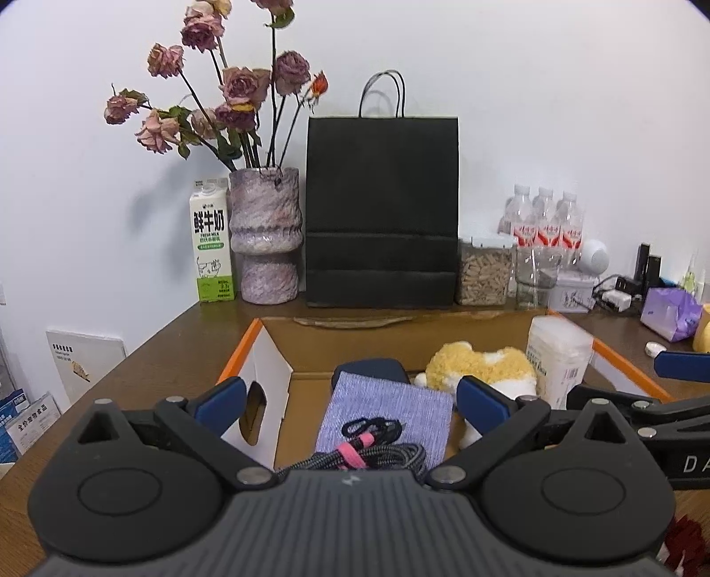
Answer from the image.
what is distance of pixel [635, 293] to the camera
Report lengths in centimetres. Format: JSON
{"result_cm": 58.6}

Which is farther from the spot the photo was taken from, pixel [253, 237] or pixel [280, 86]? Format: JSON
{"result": "pixel [253, 237]"}

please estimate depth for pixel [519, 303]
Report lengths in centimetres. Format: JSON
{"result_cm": 55.4}

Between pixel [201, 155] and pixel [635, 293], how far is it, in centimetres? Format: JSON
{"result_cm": 106.2}

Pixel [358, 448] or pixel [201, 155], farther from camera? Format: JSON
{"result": "pixel [201, 155]"}

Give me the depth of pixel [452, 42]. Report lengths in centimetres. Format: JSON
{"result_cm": 52.1}

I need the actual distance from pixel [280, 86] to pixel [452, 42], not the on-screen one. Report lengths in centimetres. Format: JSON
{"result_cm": 39.6}

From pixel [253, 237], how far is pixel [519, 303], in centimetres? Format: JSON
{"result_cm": 49.2}

